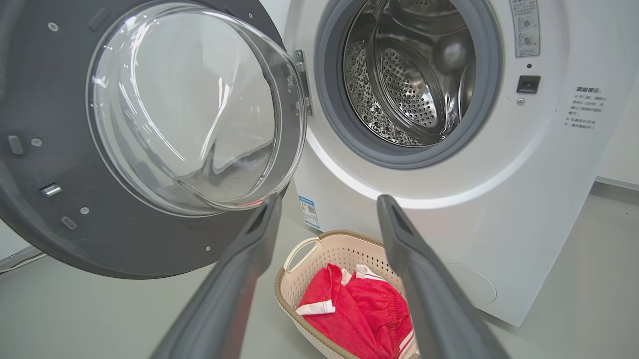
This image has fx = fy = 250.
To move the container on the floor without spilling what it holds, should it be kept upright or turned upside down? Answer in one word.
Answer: Upright
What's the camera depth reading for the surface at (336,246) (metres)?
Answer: 0.583m.
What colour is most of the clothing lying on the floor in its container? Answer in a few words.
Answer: Red with some white
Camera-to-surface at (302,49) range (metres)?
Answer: 0.474m.
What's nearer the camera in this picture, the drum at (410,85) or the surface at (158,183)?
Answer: The surface at (158,183).
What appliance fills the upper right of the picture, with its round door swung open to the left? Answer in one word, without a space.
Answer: Washer
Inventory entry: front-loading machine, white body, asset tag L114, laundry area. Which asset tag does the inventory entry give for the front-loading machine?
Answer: Asset tag L114
